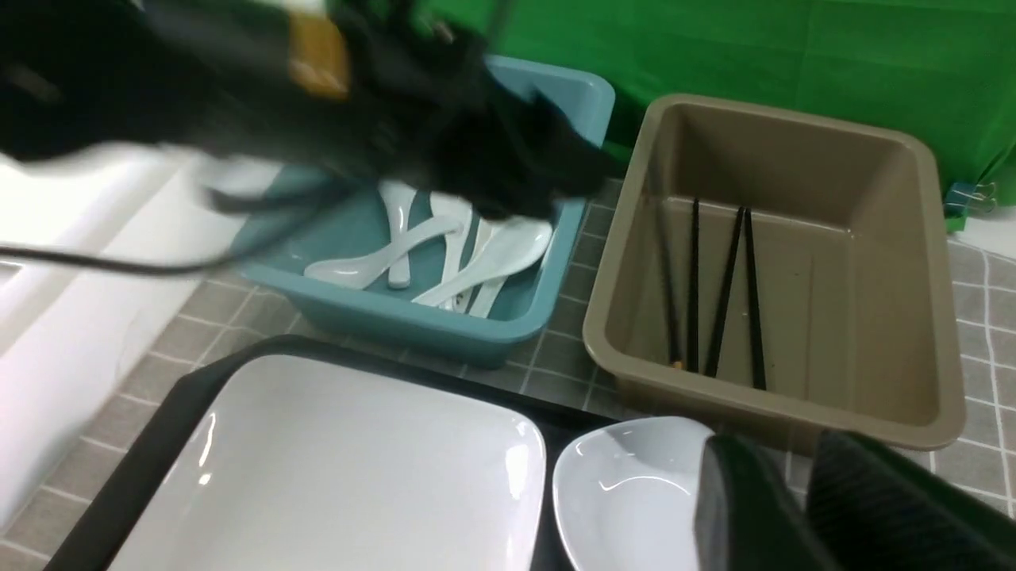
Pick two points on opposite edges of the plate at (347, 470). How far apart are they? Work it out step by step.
Actual span ≈ 24.1 cm
Edges: (175, 463), (545, 463)
Apparent span = 545 - 175 = 370 px
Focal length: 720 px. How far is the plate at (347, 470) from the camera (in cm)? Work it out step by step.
Depth = focal length × actual span / apparent span = 720 × 24.1 / 370 = 46.9 cm
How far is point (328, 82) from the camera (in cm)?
25.5
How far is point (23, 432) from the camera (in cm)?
46.5
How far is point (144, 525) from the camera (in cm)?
44.4
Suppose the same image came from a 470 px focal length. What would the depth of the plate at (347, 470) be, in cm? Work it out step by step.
Depth = focal length × actual span / apparent span = 470 × 24.1 / 370 = 30.6 cm
